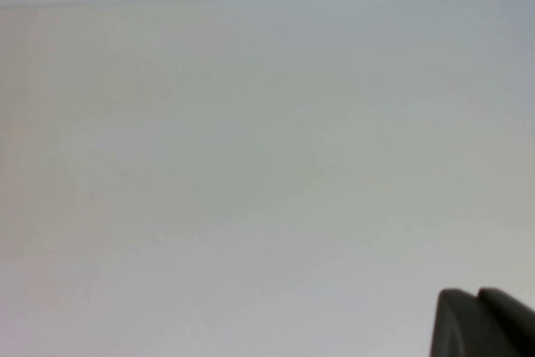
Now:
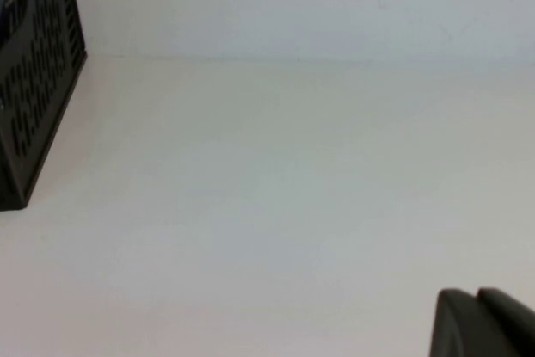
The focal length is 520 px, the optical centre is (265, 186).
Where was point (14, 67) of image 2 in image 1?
out of view
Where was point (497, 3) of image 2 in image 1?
out of view
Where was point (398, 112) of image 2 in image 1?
[270, 79]
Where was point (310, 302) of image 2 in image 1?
[195, 320]
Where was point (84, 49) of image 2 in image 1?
out of view
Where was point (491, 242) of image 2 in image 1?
[344, 230]
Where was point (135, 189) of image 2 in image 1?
[12, 213]
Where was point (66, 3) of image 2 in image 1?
out of view
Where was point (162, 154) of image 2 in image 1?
[34, 161]
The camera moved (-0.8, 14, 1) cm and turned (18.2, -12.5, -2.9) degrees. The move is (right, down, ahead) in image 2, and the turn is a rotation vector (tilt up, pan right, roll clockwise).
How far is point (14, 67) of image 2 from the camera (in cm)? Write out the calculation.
Match in image 1: out of view, so can't triangulate
Depth ≈ 36.3 cm
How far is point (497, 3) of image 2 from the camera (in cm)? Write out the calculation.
Match in image 1: out of view, so can't triangulate
Depth ≈ 60.3 cm
